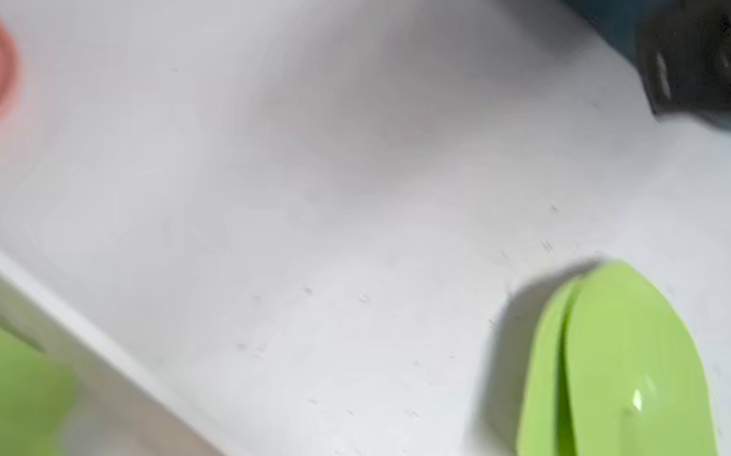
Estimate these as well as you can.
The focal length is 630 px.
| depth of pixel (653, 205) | 341 mm |
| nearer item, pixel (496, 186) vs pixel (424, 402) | pixel (424, 402) |
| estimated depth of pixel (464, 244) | 300 mm |
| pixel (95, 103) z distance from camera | 272 mm |
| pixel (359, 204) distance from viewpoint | 291 mm |
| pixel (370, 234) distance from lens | 287 mm |
